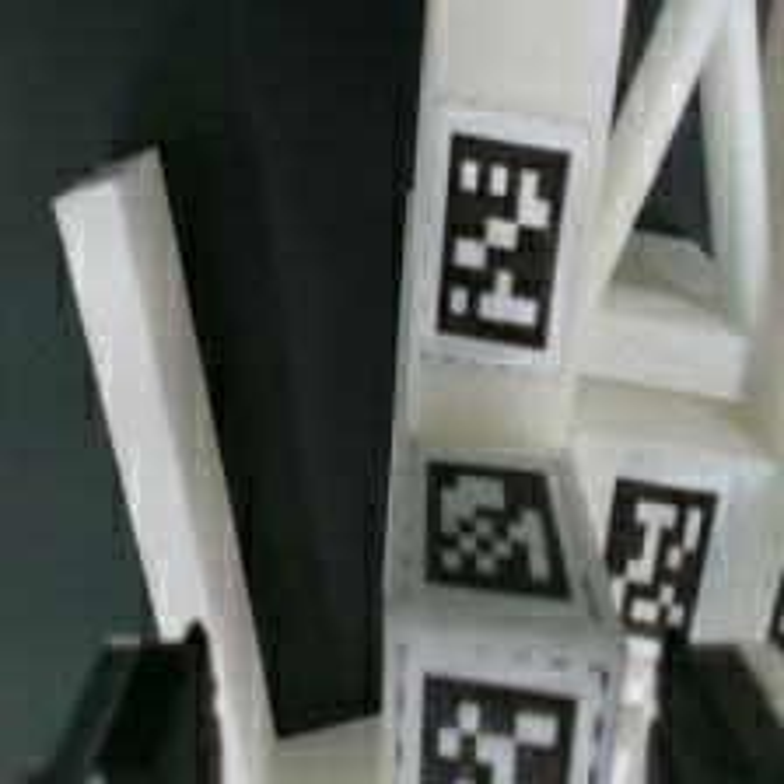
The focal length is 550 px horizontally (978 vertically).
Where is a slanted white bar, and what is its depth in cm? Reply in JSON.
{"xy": [117, 236], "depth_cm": 16.7}
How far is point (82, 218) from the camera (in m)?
0.165
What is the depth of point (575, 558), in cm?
8.3
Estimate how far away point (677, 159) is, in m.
0.188
